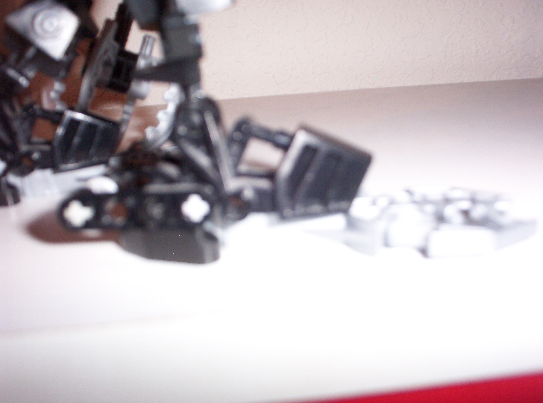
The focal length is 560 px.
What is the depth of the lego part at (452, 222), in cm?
12.5
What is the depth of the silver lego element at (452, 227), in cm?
12.5
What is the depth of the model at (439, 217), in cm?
12.5
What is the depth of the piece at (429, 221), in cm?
12.5
